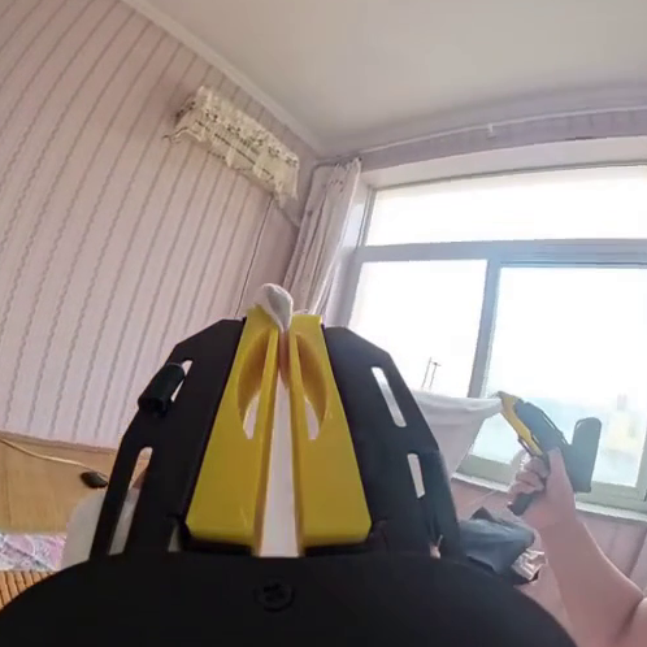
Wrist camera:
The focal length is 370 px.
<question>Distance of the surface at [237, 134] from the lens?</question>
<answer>roughly 7.2 feet</answer>
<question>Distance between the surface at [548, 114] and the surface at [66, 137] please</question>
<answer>roughly 9.2 feet</answer>
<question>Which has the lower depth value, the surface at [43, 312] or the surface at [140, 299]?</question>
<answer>the surface at [43, 312]</answer>
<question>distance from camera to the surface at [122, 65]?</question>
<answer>roughly 5.4 feet</answer>
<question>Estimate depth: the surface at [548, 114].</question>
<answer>roughly 5.8 feet</answer>
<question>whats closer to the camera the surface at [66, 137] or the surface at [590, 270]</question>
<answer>the surface at [66, 137]</answer>
